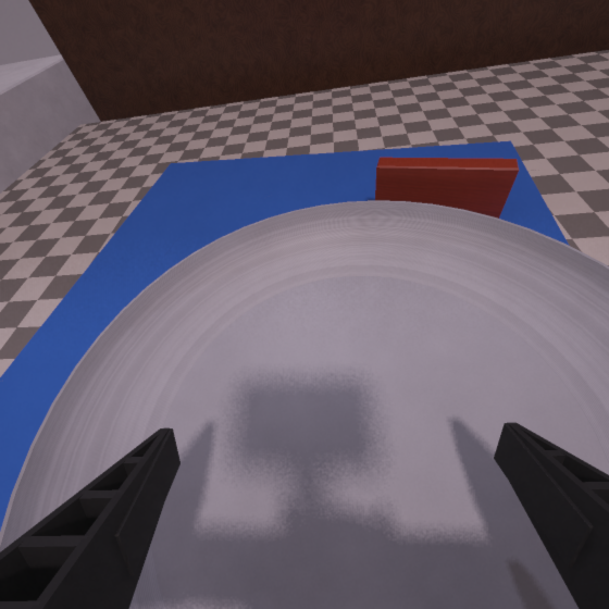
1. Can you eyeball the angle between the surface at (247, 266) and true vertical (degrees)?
53°
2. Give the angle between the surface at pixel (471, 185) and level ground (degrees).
90°
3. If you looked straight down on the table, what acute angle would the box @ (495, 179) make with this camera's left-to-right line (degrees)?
17°
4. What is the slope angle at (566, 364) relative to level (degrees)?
27°
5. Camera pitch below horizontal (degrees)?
51°
